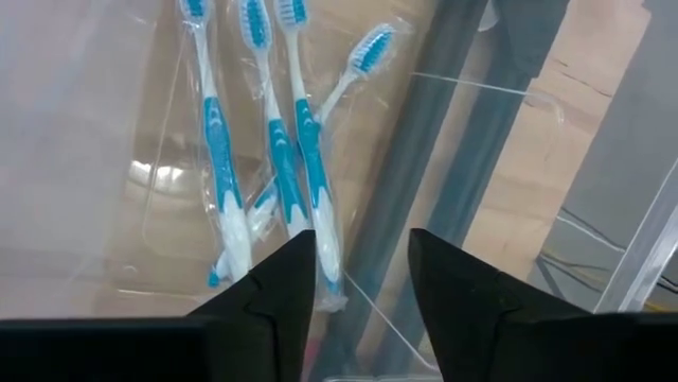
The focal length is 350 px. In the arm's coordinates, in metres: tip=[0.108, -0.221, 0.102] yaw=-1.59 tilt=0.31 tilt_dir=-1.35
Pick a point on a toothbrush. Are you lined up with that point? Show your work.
Toothbrush: pixel (231, 266)
Spot straight below the gripper: (305, 174)
Gap right in the image ≈ -0.045 m
Gap up in the image ≈ -0.055 m
Image right, in the arm's axes = (cos(yaw), sin(yaw)) = (cos(-1.59), sin(-1.59)) = (-0.019, -1.000)
Image up, in the arm's axes = (-sin(yaw), cos(yaw)) = (1.000, -0.019)
Move = gap right × image right + gap up × image up = -0.045 × (-0.019, -1.000) + (-0.055) × (1.000, -0.019) = (-0.054, 0.046) m
Goal = tip + move = (0.108, -0.221) + (-0.054, 0.046) = (0.054, -0.175) m
Distance to move = √((-0.054)² + 0.046²) = 0.071 m
Lined up (within 0.02 m)? 0.071 ≥ 0.02, so no
